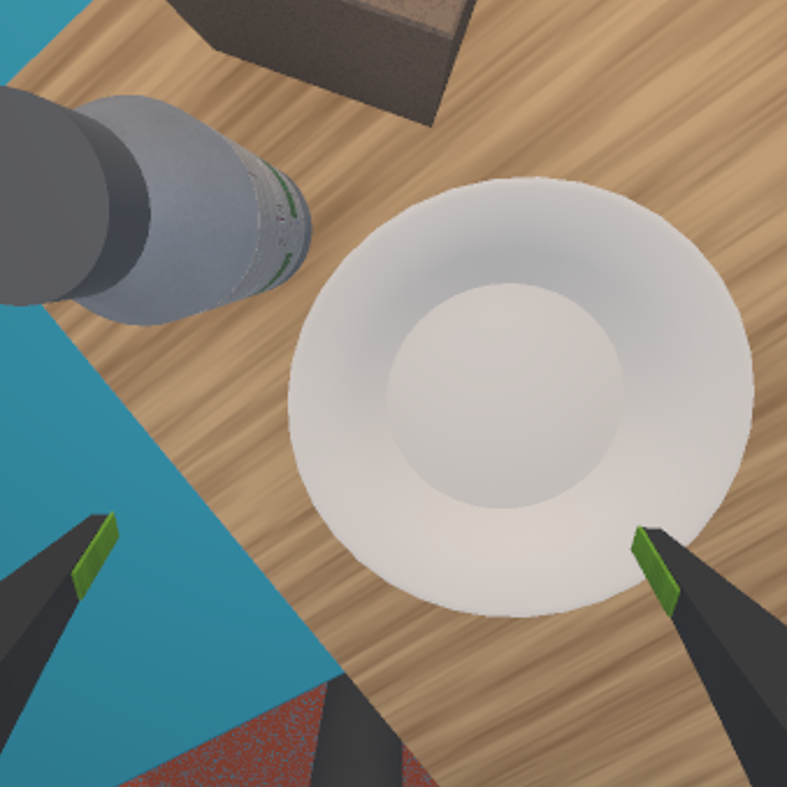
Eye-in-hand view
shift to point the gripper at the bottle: Left by 4.0 cm; up by 6.7 cm
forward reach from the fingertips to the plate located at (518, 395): 8.9 cm
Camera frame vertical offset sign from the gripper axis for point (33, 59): Up
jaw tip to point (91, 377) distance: 15.1 cm
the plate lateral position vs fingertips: Right by 5.2 cm
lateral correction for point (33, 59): Left
